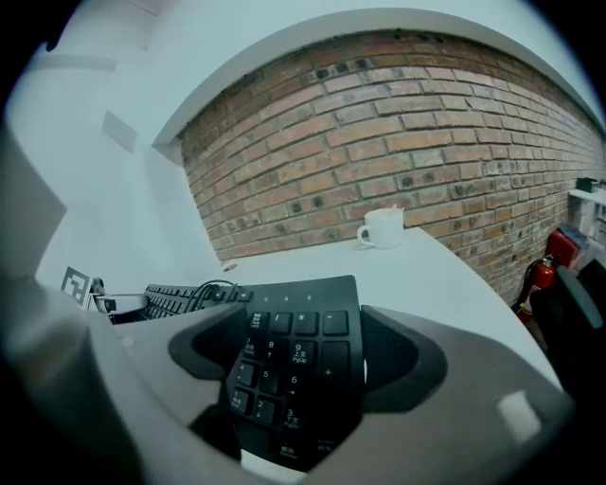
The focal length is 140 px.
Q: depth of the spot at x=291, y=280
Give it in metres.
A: 0.338 metres.
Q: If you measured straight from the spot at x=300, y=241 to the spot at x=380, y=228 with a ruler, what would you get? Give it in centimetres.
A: 27.4 centimetres.
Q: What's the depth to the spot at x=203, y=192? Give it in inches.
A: 22.3 inches.
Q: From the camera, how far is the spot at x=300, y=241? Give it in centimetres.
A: 51.4 centimetres.
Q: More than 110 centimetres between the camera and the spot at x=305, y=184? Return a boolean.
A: False
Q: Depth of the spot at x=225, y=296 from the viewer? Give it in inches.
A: 4.8 inches.
